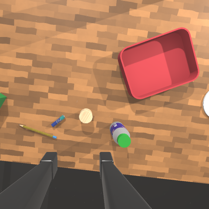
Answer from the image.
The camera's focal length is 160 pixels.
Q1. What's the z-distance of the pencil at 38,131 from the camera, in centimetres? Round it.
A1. 44 cm

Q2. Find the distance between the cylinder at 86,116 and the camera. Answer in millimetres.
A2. 424 mm

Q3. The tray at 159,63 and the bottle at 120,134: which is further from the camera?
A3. the tray

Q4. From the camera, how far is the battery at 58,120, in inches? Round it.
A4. 17 in

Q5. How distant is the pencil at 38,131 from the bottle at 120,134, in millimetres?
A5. 235 mm

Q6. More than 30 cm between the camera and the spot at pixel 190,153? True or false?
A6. true

